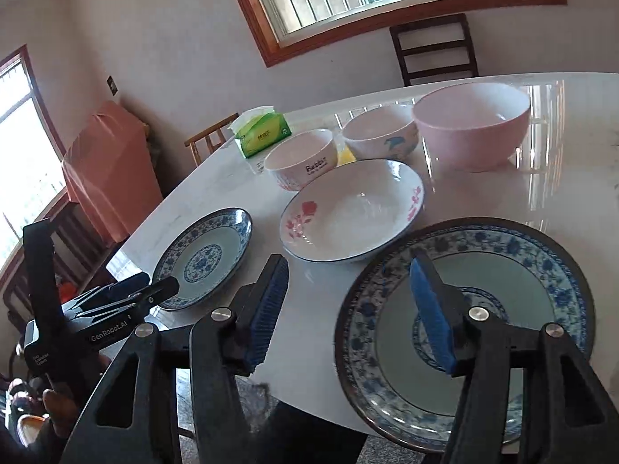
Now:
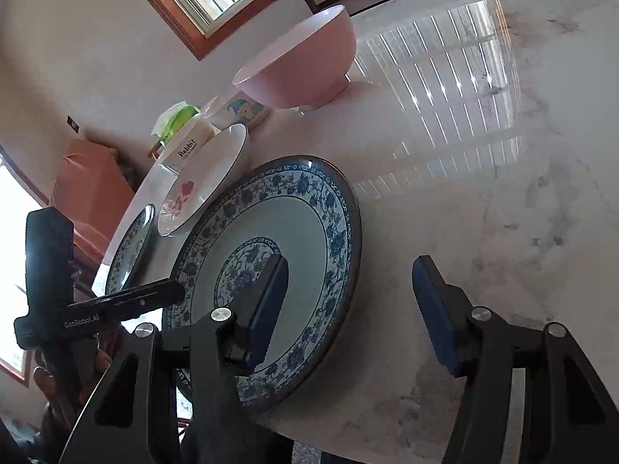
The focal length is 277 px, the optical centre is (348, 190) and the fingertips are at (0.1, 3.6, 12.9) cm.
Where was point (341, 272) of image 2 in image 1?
[575, 317]
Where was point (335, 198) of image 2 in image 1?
[554, 264]
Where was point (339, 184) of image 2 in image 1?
[560, 254]
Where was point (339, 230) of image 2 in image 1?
[563, 288]
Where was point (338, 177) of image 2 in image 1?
[558, 248]
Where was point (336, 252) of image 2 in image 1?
[563, 304]
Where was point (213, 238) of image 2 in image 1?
[397, 279]
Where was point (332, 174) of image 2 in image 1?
[550, 245]
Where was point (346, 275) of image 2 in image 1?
[582, 319]
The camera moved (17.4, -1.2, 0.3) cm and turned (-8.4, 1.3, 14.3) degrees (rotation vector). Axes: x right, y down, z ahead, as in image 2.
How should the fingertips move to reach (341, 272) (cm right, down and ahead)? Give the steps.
Match in image 1: (575, 317)
Lens distortion: too large to triangulate
Depth ≈ 12.9 cm
Right of the camera ≈ -0.3 cm
Down from the camera ≈ 4.0 cm
From the fingertips = (right, down, depth) − fingertips = (-0.3, 4.0, 12.9) − (0.1, 3.6, 12.9) = (-0.4, 0.4, 0.0) cm
Is that point where the fingertips would close? yes
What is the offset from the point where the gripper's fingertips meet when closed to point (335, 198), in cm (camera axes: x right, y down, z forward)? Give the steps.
Match in image 1: (554, 264)
Lens distortion: too large to triangulate
Depth ≈ 16.3 cm
Right of the camera = (x − centre x) × depth / focal length = (335 − 348) × 16.3 / 277 = -0.8 cm
Down from the camera = (y − centre y) × depth / focal length = (198 − 190) × 16.3 / 277 = 0.5 cm
From the fingertips = (right, down, depth) − fingertips = (-0.8, 0.5, 16.3) − (0.1, 3.6, 12.9) = (-0.9, -3.1, 3.4) cm
Is that point where the fingertips would close? no
